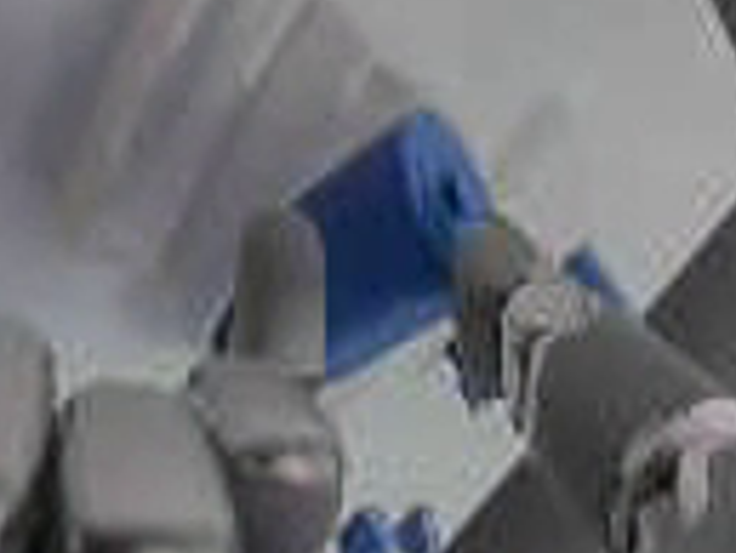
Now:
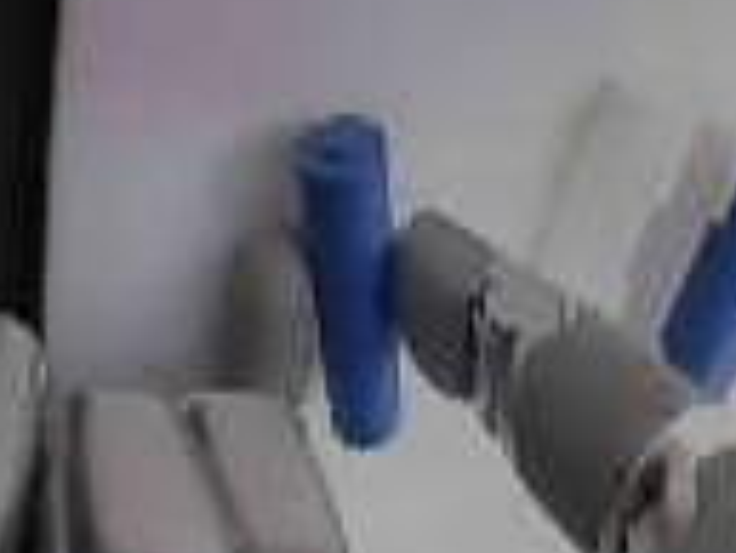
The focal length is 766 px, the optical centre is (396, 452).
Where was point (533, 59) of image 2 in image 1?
out of view
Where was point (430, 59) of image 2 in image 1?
out of view
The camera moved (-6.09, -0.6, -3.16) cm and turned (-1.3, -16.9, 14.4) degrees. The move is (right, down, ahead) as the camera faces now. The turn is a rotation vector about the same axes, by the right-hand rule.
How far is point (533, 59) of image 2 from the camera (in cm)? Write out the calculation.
In image 1: out of view, so can't triangulate
Estimated depth ≈ 13.4 cm
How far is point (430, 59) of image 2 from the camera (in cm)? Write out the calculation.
In image 1: out of view, so can't triangulate
Estimated depth ≈ 12.2 cm
